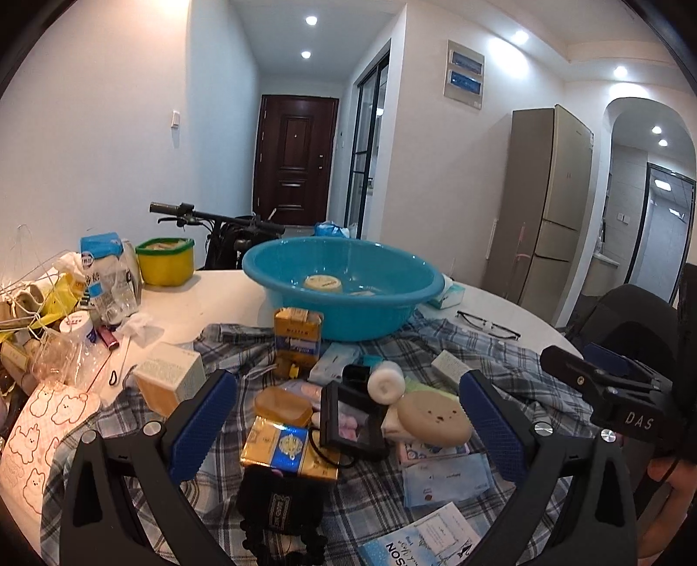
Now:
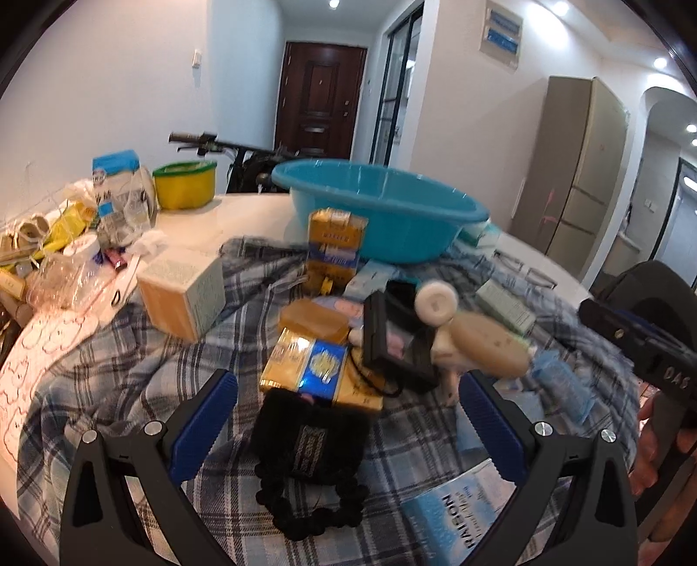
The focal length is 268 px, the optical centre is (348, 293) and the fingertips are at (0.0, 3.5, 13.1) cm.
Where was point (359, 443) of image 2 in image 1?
[318, 505]
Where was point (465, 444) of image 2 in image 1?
[411, 502]
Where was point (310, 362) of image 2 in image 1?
[279, 443]
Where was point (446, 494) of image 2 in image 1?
[389, 542]
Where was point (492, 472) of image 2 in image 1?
[434, 523]
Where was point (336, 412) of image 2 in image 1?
[301, 481]
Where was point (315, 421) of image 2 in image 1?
[283, 489]
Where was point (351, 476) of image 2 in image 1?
[313, 529]
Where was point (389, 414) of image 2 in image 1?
[347, 480]
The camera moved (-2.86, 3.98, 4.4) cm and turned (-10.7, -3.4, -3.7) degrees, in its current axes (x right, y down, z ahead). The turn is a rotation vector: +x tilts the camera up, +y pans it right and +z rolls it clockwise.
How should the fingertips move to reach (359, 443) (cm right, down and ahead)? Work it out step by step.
Match in image 1: (318, 505)
Lens distortion: too large to triangulate
Depth ≈ 13.8 cm
Right of the camera ≈ 0.6 cm
Down from the camera ≈ 8.7 cm
From the fingertips = (right, down, depth) − fingertips = (0.6, 8.7, 13.8) − (0.0, 3.5, 13.1) = (0.6, 5.2, 0.7) cm
Between the fingers? no
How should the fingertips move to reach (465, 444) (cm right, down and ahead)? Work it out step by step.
Match in image 1: (411, 502)
Lens distortion: too large to triangulate
Depth ≈ 15.3 cm
Right of the camera ≈ 8.3 cm
Down from the camera ≈ 10.6 cm
From the fingertips = (right, down, depth) − fingertips = (8.3, 10.6, 15.3) − (0.0, 3.5, 13.1) = (8.3, 7.1, 2.2) cm
Between the fingers? no
